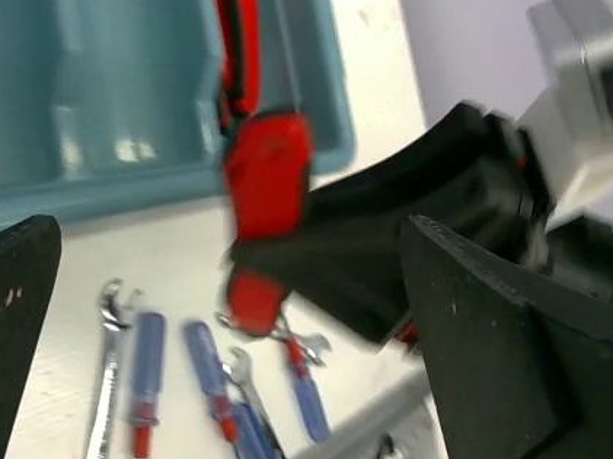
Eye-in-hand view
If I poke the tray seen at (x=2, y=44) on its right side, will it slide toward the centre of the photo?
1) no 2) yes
1) no
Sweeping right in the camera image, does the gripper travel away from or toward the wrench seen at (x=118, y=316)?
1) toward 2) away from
2) away from
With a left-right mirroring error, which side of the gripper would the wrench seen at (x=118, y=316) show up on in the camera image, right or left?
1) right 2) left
1) right
